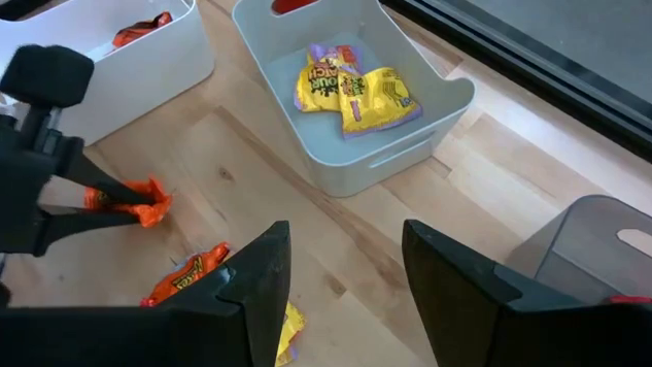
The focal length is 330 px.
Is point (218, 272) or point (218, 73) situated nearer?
point (218, 272)

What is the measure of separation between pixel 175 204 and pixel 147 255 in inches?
1.93

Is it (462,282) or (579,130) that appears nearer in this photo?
(462,282)

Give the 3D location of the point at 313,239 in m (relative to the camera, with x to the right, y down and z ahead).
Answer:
(-0.011, 0.048, 0.289)

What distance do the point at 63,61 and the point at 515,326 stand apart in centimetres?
26.3

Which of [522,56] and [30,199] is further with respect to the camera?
[522,56]

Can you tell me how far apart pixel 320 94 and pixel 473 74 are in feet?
0.540

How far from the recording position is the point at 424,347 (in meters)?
0.251

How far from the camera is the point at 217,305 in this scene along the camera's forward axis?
5.7cm

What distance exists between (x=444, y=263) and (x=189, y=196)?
27.5 cm

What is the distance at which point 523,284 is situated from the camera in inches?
2.72

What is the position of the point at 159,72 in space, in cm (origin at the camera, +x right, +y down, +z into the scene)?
(-16.0, -10.6, 31.9)

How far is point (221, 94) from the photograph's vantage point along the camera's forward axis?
14.04 inches

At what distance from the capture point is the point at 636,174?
30.1 centimetres

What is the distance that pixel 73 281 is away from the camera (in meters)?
0.280

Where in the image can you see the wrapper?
[150,212]

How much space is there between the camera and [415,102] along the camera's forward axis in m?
0.327

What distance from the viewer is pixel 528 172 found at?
1.004ft
